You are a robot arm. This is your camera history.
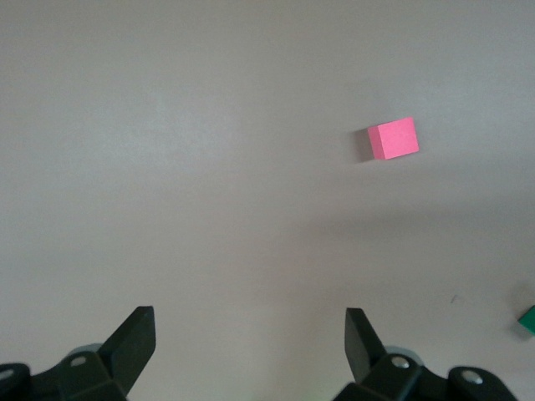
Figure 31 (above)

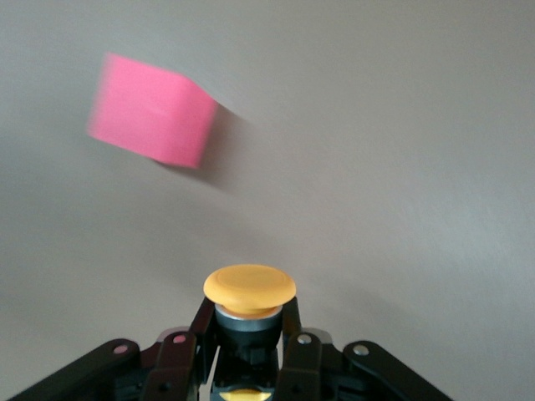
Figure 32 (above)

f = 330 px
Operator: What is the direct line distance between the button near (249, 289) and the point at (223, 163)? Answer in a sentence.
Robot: The distance separating the button near (249, 289) and the point at (223, 163) is roughly 6.2 inches.
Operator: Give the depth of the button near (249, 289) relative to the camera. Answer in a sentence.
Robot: In camera coordinates, the button near (249, 289) has a depth of 5.1 inches.
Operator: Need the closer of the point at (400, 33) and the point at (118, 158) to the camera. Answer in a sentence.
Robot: Depth-wise, of the point at (400, 33) and the point at (118, 158), the nearer is the point at (400, 33).
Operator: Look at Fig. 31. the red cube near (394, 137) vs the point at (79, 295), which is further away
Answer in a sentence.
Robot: For the red cube near (394, 137) versus the point at (79, 295), the deeper object is the point at (79, 295).
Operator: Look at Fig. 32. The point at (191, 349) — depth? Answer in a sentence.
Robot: The picture puts the point at (191, 349) at a depth of 4.4 inches.
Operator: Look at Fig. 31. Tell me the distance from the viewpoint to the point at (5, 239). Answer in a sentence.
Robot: The range from the camera to the point at (5, 239) is 25.2 inches.
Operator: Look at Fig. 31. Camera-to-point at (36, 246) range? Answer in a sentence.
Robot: Along the camera's viewing axis, the point at (36, 246) is 25.3 inches out.
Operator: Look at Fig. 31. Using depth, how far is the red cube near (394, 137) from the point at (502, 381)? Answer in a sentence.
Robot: The real-world distance between the red cube near (394, 137) and the point at (502, 381) is approximately 22.9 inches.
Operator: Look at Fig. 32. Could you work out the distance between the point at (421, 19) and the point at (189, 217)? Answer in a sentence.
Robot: Taking depth into account, the point at (421, 19) and the point at (189, 217) are 9.4 inches apart.
